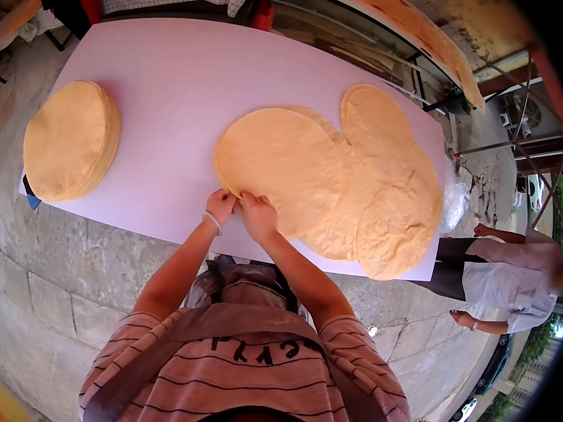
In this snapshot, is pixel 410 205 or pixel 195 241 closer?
pixel 195 241

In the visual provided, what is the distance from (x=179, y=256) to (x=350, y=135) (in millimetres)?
617

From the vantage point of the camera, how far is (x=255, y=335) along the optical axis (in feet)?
0.810

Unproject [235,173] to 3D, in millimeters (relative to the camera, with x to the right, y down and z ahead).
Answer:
(-118, -98, 553)

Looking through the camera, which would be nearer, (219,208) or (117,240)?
(219,208)

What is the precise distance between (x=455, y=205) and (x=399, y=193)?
84.7 cm

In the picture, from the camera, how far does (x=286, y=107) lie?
0.592 meters

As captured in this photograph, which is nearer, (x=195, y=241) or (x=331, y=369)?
(x=331, y=369)

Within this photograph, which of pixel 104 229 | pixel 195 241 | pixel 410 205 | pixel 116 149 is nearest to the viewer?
pixel 195 241

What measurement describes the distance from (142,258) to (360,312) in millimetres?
1721

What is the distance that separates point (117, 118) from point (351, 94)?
2.549 ft

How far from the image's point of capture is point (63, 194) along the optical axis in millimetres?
345

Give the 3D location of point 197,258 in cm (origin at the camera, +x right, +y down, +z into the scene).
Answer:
(-16.9, 9.7, 41.0)

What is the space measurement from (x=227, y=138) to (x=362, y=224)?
49.1 cm

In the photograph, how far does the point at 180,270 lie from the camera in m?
0.363

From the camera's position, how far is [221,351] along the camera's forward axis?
20.0 cm

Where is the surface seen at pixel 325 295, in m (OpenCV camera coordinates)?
(0.082, 0.150, 0.364)

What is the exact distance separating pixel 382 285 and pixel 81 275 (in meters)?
2.276

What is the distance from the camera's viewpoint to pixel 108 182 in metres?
0.451

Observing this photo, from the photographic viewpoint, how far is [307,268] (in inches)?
16.43

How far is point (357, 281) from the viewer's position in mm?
1594

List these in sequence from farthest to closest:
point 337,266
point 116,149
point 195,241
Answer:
point 337,266 > point 116,149 > point 195,241

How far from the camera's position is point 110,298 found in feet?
3.315
